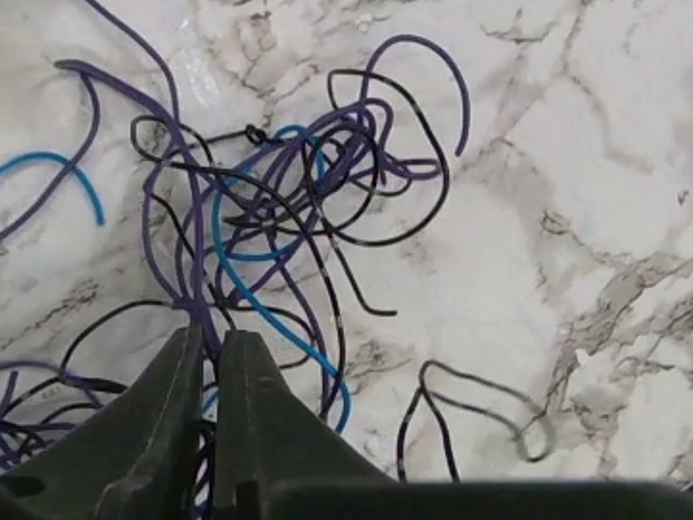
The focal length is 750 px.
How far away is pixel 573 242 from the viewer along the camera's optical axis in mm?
293

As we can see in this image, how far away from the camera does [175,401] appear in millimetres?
101

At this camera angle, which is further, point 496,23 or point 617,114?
point 617,114

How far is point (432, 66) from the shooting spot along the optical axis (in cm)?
26.5

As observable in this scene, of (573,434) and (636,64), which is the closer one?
(573,434)

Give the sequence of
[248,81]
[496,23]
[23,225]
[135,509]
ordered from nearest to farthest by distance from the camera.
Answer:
[135,509] < [23,225] < [248,81] < [496,23]

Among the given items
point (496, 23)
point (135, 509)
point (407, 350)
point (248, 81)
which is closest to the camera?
point (135, 509)

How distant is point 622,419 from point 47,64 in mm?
243

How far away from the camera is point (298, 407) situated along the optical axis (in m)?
0.101

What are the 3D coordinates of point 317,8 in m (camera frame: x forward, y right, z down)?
(0.243, -0.010, -0.081)

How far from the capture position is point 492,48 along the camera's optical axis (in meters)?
0.277

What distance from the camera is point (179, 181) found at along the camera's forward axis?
0.719ft

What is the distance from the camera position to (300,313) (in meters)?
0.237

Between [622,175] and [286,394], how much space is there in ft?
0.775

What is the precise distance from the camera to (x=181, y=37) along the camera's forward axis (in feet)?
0.724

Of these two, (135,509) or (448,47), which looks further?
(448,47)

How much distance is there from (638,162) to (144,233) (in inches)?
7.87

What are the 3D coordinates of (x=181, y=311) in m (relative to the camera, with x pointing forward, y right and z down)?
(0.218, -0.049, 0.015)

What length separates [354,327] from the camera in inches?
9.72

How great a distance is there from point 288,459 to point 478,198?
0.661 feet

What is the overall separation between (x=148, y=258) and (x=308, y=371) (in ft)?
0.204

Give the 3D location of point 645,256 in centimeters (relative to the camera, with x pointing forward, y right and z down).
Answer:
(31.1, 11.6, -0.2)

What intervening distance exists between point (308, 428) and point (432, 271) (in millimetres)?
173
